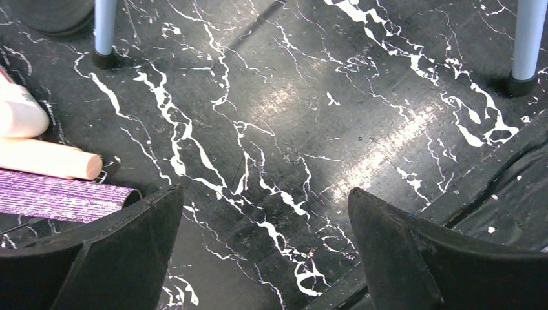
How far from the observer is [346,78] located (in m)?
0.257

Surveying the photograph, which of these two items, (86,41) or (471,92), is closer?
(471,92)

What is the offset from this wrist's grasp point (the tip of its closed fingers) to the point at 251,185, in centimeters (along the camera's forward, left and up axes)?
(11.9, 1.5, -0.9)

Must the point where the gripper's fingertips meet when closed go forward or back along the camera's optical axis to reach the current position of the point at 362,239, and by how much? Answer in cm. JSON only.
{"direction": "back", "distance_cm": 2.1}

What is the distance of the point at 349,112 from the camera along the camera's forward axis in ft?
0.847

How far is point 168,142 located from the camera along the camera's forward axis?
27.4 centimetres

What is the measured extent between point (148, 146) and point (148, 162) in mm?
15

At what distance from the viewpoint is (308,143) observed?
26.2 centimetres

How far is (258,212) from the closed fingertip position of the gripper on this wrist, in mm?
125

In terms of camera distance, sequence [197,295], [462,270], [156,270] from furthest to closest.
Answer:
[197,295], [156,270], [462,270]

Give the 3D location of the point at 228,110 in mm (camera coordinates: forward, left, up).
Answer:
(268, 39, 46)

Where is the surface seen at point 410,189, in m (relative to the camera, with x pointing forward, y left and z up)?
(0.256, -0.130, -0.029)

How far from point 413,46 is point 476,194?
147mm

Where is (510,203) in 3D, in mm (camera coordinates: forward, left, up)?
(251, -220, -42)

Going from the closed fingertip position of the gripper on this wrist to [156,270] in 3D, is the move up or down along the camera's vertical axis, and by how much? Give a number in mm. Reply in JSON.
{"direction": "down", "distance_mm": 29}

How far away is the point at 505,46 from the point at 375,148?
0.471 feet

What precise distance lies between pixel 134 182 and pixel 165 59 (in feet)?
0.414

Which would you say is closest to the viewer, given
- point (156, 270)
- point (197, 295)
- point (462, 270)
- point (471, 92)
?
point (462, 270)

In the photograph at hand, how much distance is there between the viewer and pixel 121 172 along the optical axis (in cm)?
28.0

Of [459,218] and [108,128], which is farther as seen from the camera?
[108,128]

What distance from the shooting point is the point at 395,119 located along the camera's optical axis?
0.254 meters

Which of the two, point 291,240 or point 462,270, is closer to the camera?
point 462,270

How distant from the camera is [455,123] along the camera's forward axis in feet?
0.820

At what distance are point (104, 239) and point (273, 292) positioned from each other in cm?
22.7

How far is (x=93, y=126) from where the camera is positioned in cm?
28.1

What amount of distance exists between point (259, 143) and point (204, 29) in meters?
0.122

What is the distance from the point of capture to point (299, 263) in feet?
0.878
